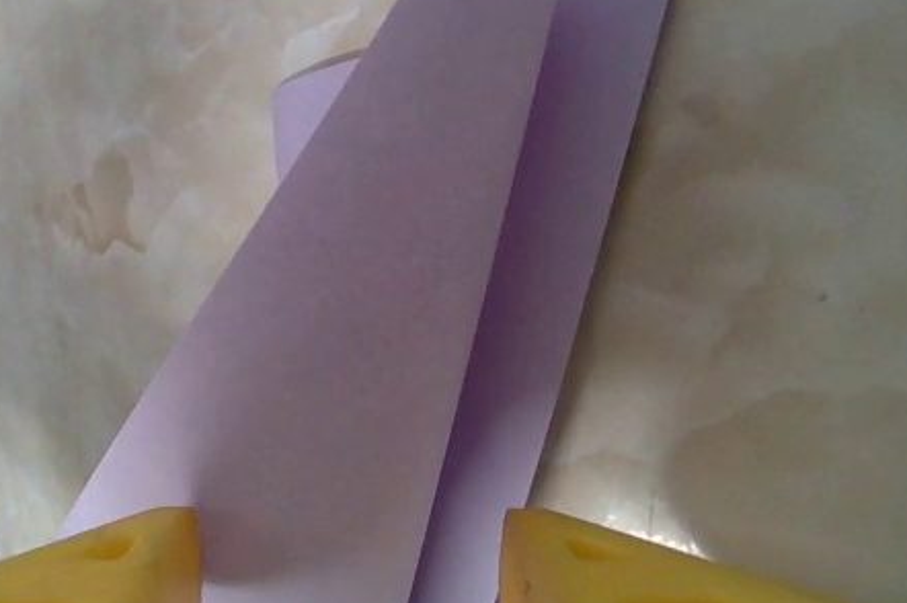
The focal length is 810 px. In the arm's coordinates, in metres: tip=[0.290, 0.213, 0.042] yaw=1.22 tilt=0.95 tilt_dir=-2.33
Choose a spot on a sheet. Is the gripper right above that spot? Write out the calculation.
Sheet: at (386, 362)
Spot straight below the gripper: (364, 544)
Gap right in the image ≈ 0.002 m
Gap up in the image ≈ 0.022 m
Image right, in the arm's axes = (cos(yaw), sin(yaw)) = (cos(1.22), sin(1.22)) = (0.344, 0.939)
Image up, in the arm's axes = (-sin(yaw), cos(yaw)) = (-0.939, 0.344)
Move = gap right × image right + gap up × image up = 0.002 × (0.344, 0.939) + 0.022 × (-0.939, 0.344) = (-0.020, 0.009) m
Goal = tip + move = (0.290, 0.213) + (-0.020, 0.009) = (0.270, 0.222) m
Length of the move = √((-0.020)² + 0.009²) = 0.022 m
Lined up (within 0.02 m)? 0.022 ≥ 0.02, so no
